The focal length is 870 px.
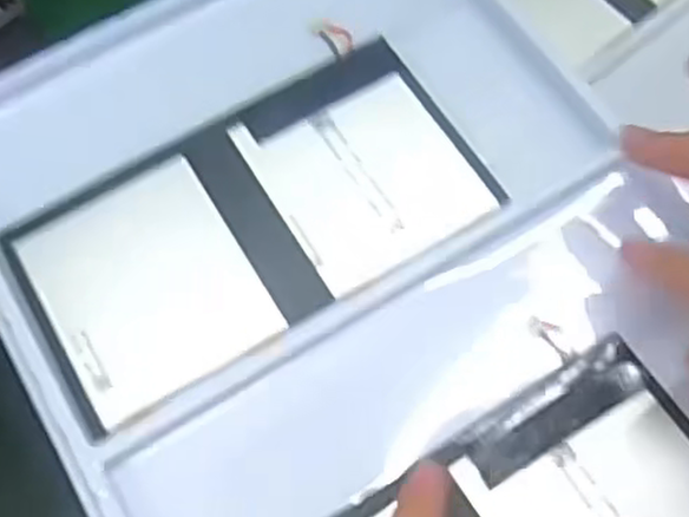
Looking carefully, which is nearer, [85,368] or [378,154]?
[85,368]

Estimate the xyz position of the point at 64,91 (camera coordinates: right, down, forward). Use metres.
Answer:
(-0.114, -0.068, 0.347)

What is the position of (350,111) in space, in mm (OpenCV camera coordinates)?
(3, -59, 350)

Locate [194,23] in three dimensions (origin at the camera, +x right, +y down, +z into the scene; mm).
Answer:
(-63, -99, 362)

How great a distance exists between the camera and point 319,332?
31.3 centimetres

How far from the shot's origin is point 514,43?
0.36 m

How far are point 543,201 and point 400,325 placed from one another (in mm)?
74

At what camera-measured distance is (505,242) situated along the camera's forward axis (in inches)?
12.83

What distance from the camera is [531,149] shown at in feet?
1.12

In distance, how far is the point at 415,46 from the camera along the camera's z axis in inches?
14.39

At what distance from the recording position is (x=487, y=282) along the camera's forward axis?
0.32m

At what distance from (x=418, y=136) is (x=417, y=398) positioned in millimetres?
107

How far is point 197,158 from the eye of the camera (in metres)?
0.34

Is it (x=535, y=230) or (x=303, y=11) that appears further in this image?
(x=303, y=11)

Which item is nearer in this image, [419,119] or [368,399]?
[368,399]

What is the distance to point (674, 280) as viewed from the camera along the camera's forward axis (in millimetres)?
290

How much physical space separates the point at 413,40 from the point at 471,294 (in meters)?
0.12

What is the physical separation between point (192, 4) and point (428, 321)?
170 mm

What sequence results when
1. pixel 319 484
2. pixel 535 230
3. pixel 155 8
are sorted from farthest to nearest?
1. pixel 155 8
2. pixel 535 230
3. pixel 319 484

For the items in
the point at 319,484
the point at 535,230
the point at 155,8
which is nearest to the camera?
the point at 319,484

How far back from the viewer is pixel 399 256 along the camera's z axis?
1.067 feet

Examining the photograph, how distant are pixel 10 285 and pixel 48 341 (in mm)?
27

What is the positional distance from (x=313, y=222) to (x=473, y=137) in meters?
0.07
